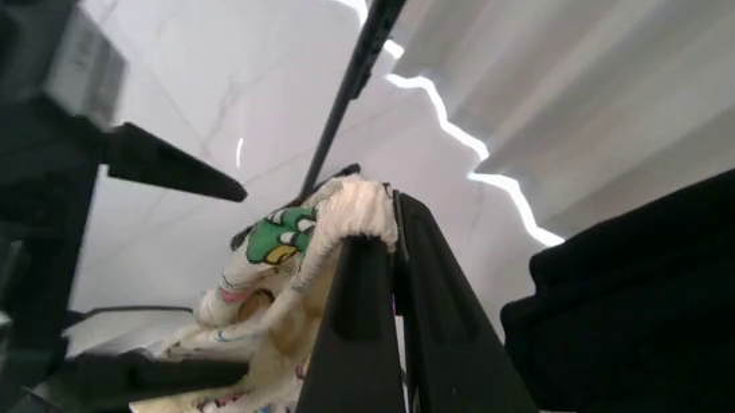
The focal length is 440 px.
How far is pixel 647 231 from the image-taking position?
487 mm

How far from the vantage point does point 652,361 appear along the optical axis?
17.52 inches

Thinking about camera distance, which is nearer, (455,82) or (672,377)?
(672,377)

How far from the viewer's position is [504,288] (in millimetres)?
1229

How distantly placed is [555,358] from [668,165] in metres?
0.694

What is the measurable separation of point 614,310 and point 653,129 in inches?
26.47

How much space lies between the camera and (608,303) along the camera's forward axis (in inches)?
20.39

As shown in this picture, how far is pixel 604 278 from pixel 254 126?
94.1 cm

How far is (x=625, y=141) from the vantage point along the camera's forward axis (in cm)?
105.8

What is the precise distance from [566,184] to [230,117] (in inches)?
37.49

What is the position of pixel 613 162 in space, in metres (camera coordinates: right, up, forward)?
(0.613, 0.108, 1.104)

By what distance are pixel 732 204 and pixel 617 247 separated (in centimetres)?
13.1

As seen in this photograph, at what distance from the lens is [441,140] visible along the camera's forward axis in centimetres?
136.1

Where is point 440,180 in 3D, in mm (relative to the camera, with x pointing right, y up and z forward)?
(215, 77, 1304)

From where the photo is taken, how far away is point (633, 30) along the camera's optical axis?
3.037 feet

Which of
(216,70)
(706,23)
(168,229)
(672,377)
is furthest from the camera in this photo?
(216,70)

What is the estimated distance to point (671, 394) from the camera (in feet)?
1.328

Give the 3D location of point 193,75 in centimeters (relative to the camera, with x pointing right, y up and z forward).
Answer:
(-48.5, 36.5, 120.3)

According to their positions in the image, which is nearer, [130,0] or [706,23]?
[706,23]

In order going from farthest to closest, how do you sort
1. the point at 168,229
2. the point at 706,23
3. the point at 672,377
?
1. the point at 168,229
2. the point at 706,23
3. the point at 672,377

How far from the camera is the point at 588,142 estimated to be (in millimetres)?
1131

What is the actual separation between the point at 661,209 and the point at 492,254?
80.2cm

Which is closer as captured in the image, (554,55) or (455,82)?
(554,55)
